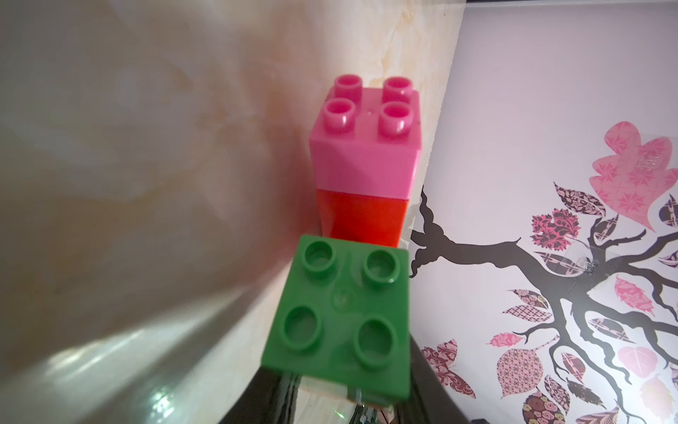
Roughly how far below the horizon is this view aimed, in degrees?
around 22 degrees
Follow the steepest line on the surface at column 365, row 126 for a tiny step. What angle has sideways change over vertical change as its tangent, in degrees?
around 8 degrees
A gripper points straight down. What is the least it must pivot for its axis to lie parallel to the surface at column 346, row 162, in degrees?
around 20 degrees
